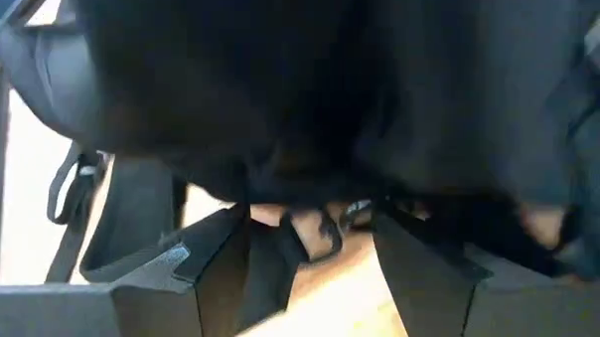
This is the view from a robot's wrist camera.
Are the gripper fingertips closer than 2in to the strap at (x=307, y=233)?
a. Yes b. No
a
